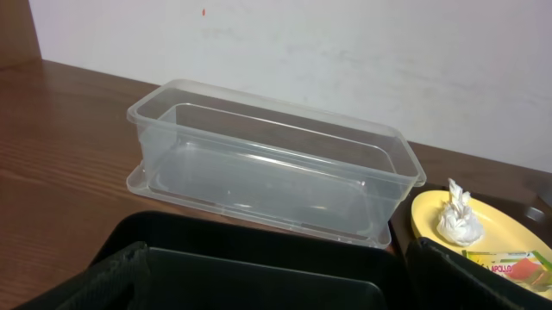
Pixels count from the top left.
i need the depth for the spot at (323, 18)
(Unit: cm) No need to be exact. That's 50 cm.
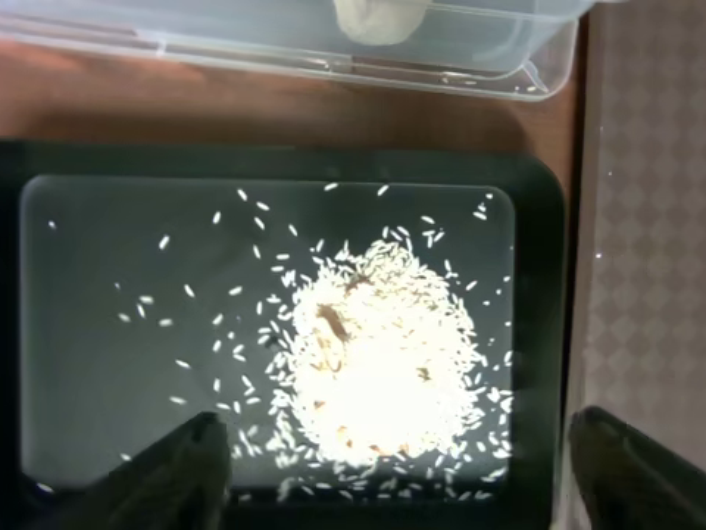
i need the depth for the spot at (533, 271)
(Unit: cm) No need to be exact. That's 23 cm.
